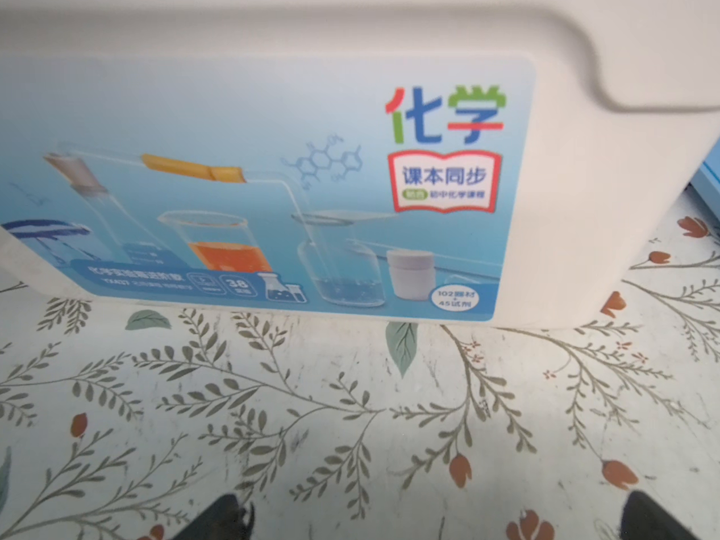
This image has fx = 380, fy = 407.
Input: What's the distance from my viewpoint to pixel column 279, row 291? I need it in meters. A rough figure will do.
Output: 0.17 meters
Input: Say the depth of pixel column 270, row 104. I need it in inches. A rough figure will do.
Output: 4 inches
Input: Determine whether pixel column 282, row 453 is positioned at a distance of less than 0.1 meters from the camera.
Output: no
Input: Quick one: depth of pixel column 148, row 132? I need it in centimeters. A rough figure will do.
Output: 11 centimeters
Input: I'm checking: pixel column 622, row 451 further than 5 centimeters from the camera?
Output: yes
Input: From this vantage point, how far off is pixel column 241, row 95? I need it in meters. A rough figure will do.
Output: 0.10 meters
